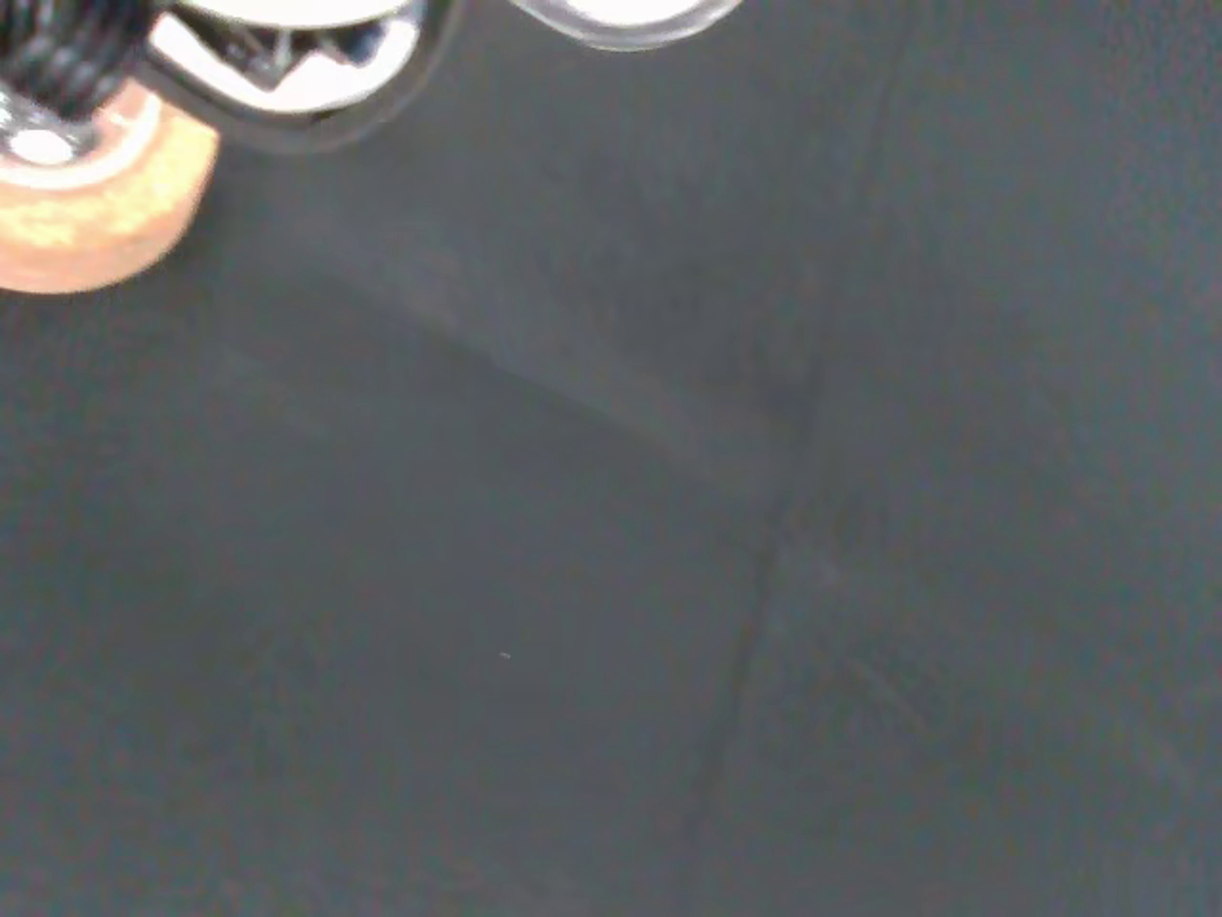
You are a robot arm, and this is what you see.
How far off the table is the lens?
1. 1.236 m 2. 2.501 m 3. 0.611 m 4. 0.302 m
4
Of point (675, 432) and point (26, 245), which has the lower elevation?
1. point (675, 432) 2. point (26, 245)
1
